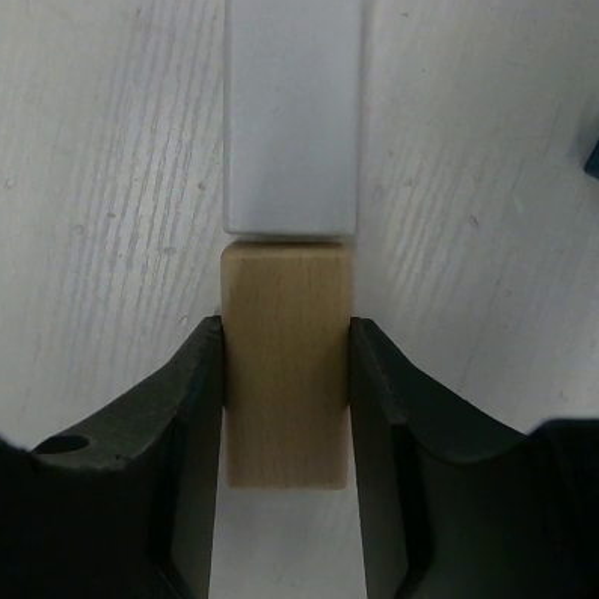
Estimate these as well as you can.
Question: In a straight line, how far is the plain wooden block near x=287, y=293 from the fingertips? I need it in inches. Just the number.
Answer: 0.8

